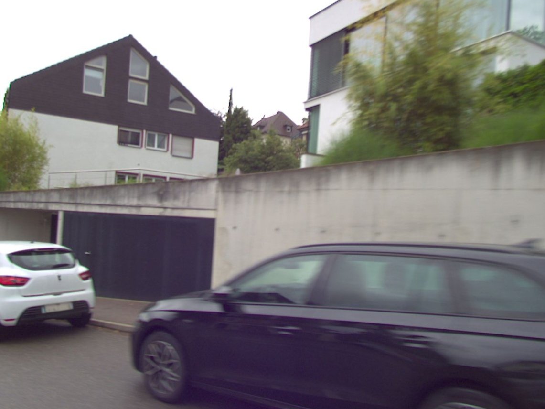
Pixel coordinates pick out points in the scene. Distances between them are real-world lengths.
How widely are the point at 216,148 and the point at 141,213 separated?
771 inches

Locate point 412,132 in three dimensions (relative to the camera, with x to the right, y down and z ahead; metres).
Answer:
(2.75, -1.37, 9.74)

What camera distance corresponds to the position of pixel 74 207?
1250 centimetres

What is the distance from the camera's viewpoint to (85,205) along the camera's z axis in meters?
12.3

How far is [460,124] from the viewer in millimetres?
9334

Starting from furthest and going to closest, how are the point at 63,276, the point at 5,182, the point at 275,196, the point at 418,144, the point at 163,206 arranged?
the point at 5,182
the point at 163,206
the point at 418,144
the point at 275,196
the point at 63,276

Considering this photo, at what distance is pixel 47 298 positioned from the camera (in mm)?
6801

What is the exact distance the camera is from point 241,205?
941 cm

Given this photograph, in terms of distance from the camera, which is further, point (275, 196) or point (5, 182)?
point (5, 182)

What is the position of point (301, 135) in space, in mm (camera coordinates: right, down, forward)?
(3965, -9525, 69077)

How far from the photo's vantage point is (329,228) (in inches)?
324

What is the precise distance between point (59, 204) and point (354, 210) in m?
8.84

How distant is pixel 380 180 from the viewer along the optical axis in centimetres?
778

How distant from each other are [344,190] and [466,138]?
3.00m

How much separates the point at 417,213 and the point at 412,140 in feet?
8.85

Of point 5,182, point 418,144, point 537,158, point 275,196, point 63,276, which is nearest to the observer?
point 537,158

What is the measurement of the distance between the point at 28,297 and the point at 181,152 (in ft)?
75.7

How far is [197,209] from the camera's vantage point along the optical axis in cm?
1010

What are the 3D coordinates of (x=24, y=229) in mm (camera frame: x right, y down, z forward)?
(-8692, 840, 16077)

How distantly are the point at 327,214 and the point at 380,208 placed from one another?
96 cm

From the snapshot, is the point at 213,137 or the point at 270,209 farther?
the point at 213,137

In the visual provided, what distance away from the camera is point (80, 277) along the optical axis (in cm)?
739

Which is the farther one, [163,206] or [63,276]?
[163,206]
